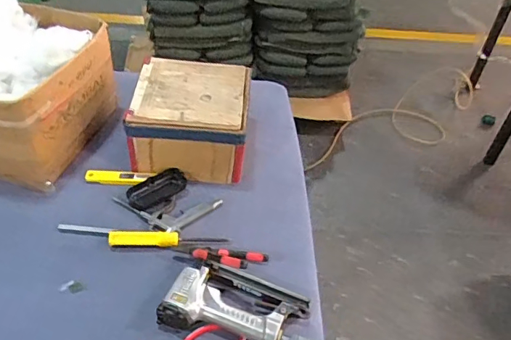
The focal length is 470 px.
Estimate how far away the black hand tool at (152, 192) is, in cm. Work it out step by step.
Edges: (128, 203), (186, 178)
Real size across the line of sight: about 11.7 cm
Size in the image = sqrt((186 - 128)^2 + (203 - 178)^2) = 63 px
Distance = focal length * real size / size in the image = 470 * 11.7 / 63 = 87.3 cm
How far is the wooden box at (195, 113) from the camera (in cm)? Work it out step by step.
Edges: (123, 121), (247, 121)
Real size across the line of sight: about 24.1 cm
Size in the image = 247 - 123 = 124 px
Distance = focal length * real size / size in the image = 470 * 24.1 / 124 = 91.3 cm
